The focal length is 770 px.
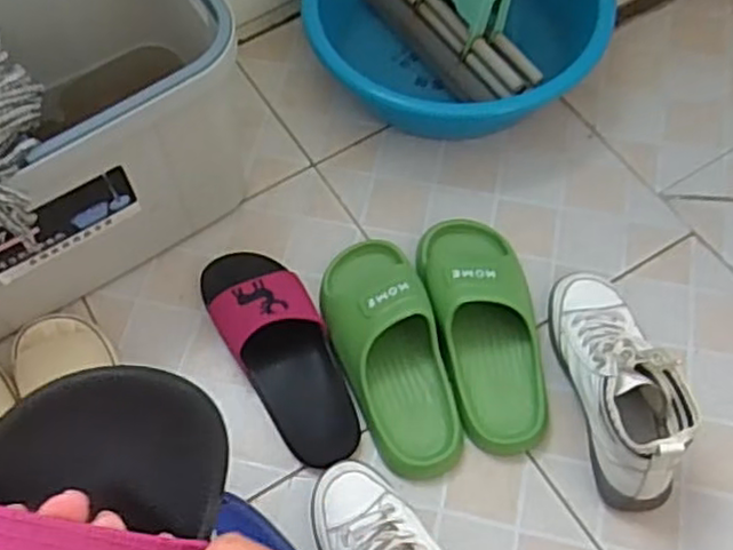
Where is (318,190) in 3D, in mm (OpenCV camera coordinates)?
(-57, -98, 901)

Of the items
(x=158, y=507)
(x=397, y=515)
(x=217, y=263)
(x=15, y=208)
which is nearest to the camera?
(x=158, y=507)

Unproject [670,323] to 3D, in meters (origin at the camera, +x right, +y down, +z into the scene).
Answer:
(0.313, 0.050, 0.821)

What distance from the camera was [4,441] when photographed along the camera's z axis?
27.4cm

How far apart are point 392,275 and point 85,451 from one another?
0.552 meters

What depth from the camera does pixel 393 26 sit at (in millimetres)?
1001

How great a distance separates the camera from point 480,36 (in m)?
0.905

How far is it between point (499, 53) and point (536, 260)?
245 mm

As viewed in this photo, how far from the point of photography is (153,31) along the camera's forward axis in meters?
0.869

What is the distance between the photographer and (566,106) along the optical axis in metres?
0.963

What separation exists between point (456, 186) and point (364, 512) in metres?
0.410

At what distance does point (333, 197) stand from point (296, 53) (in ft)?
0.808

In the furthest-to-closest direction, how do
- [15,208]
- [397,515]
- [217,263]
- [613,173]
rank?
1. [613,173]
2. [217,263]
3. [397,515]
4. [15,208]

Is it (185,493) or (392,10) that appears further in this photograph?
(392,10)

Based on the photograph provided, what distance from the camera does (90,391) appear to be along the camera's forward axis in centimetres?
28.6

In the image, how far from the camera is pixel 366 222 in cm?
88.1

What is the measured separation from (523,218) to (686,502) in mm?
338

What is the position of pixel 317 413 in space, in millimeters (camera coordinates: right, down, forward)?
(-48, 135, 749)

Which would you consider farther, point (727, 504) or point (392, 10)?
point (392, 10)

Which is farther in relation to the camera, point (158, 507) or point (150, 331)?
point (150, 331)

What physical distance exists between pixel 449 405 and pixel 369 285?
151mm

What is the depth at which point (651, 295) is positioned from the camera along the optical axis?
84.0 cm

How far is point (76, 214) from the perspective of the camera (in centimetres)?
70.5
